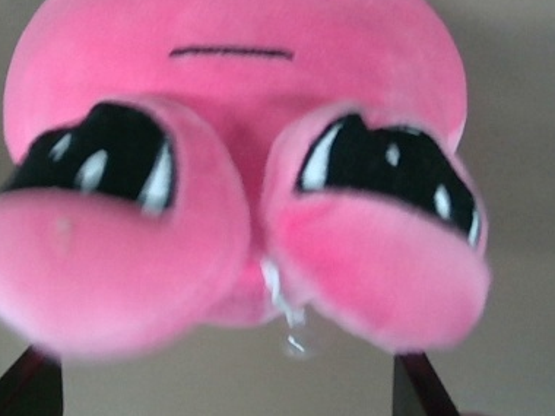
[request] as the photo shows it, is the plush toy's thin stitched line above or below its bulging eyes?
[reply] above
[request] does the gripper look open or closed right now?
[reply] it looks open, with its two dark tips far apart at the bottom corners.
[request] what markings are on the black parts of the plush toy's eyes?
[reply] they have small white highlight shapes on them.
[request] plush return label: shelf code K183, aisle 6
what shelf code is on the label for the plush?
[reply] shelf code K183
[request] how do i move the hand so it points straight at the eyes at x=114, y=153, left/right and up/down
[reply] Left: 27 millimeters / up: 63 millimeters
